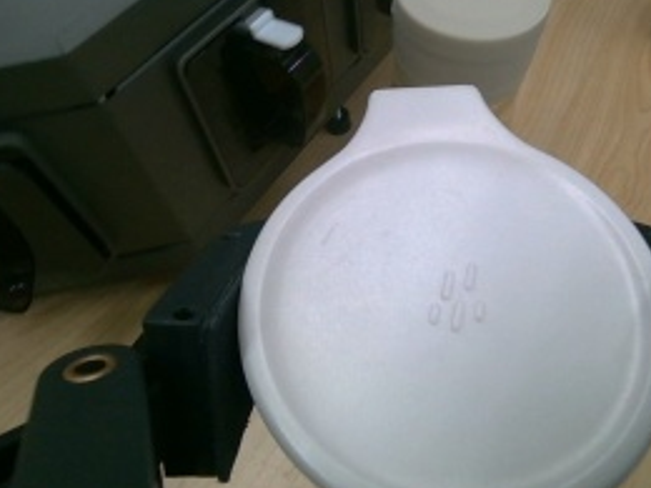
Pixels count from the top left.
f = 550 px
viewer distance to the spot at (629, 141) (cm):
38.3
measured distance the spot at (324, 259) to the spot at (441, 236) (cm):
1.9
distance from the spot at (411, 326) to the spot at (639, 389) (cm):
3.2
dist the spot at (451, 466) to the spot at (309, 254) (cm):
3.7
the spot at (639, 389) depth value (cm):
7.0
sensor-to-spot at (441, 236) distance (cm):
8.3
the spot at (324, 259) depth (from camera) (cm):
8.5
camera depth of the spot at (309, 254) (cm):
8.6
